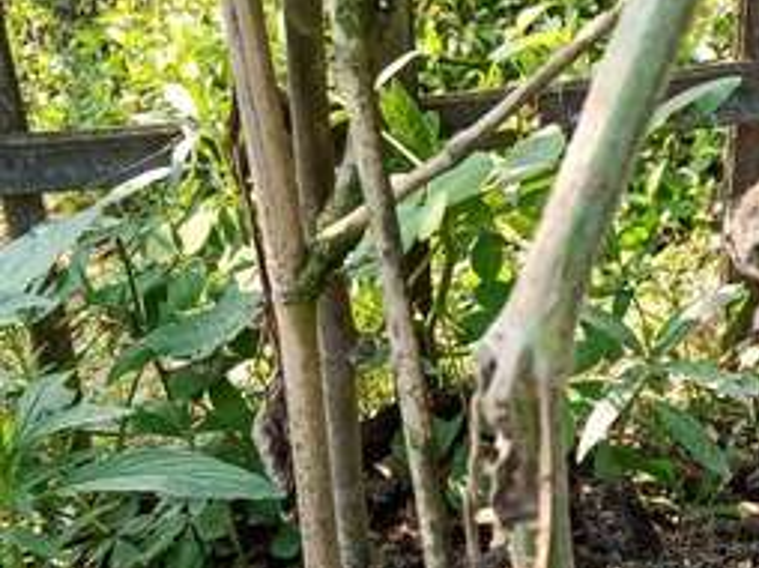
Query: I'm curious how long the green leaf at pixel (171,476) is. Tell me briefly.
Result: 3.4 inches end to end.
Query: Find the depth of the green leaf at pixel (171,476). Answer in a sentence.
Result: The depth is 47.2 inches.
